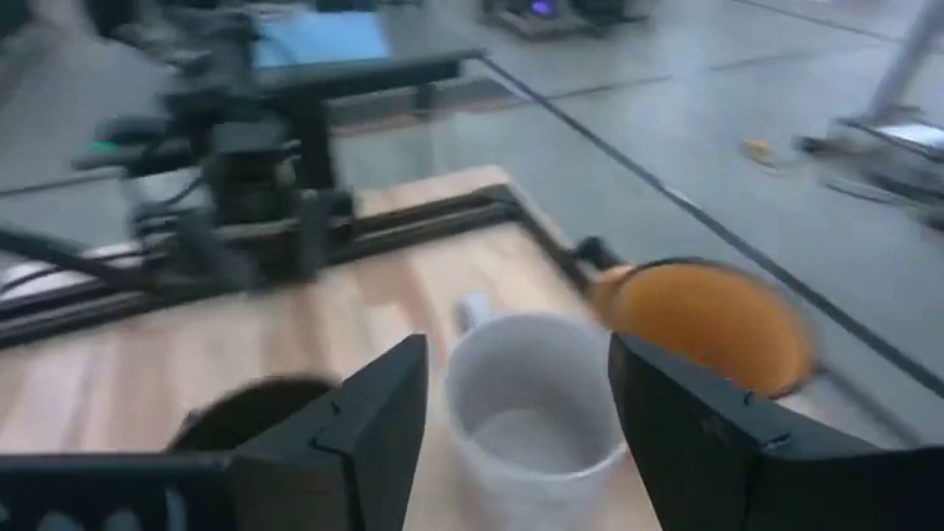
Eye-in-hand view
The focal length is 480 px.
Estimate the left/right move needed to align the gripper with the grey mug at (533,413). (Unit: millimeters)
right by 31
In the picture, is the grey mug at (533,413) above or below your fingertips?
below
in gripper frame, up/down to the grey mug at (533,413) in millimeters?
down by 160
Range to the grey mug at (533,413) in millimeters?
338
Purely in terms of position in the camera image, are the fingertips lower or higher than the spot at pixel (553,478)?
higher
